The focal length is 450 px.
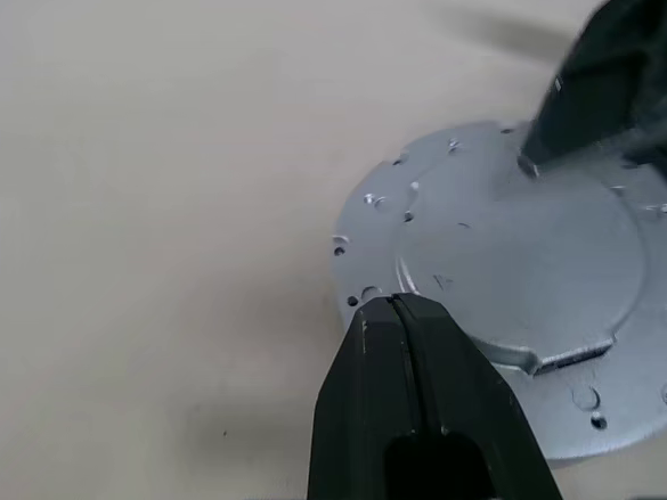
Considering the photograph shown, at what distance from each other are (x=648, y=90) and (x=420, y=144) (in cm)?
5.7

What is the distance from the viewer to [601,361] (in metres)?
0.100

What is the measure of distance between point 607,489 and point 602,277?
5.1cm

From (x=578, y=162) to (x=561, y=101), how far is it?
1.9 centimetres

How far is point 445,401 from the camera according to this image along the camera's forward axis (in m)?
0.061

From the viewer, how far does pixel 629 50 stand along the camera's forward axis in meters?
0.097

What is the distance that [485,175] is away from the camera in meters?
0.123

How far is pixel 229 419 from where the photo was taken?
0.361 ft

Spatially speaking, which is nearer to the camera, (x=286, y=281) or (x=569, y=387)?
(x=569, y=387)

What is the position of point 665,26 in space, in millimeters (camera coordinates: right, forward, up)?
(70, 93, 47)

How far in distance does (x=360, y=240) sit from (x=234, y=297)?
3.9cm

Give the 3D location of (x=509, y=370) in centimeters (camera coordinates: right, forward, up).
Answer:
(4.0, 10.1, -2.8)

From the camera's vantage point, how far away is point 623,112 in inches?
4.11

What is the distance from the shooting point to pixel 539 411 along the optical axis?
0.093m

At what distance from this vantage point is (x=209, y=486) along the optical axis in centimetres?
10.1

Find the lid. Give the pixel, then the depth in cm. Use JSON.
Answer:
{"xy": [517, 257], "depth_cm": 11.2}

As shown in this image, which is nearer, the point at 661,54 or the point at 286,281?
the point at 661,54
